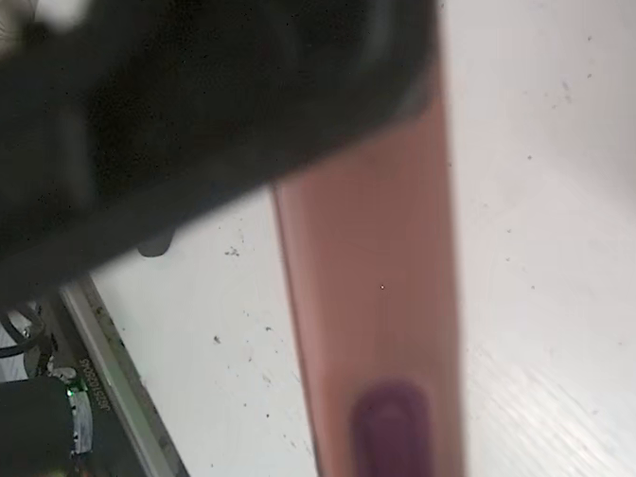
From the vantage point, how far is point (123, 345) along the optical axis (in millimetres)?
403

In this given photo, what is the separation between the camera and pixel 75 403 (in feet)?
1.34

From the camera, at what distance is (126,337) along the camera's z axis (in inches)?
15.71

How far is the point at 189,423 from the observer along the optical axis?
34.0 cm

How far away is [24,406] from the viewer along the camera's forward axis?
391 mm
